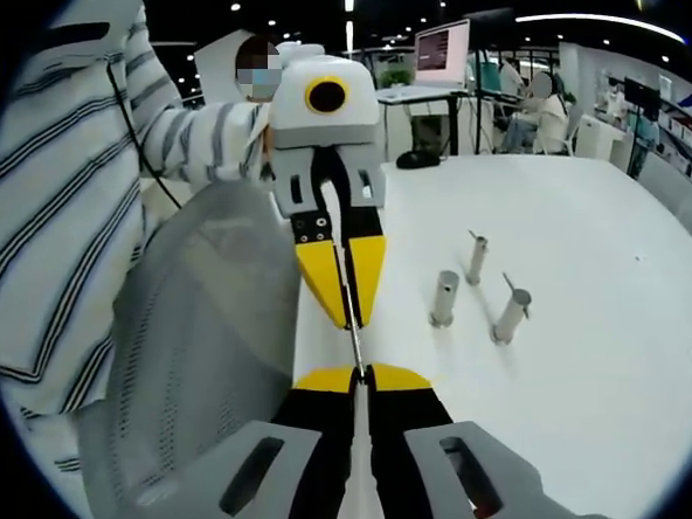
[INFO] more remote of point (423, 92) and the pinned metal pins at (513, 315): point (423, 92)
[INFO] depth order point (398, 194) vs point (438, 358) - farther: point (398, 194)
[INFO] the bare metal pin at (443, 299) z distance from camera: 8.4 inches
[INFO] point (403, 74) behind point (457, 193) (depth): 74.1 inches
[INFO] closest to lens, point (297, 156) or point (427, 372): point (297, 156)
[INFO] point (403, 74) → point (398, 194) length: 112.5 inches
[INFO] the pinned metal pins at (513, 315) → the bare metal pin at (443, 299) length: 2.7 inches
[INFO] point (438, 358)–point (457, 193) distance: 13.3 inches
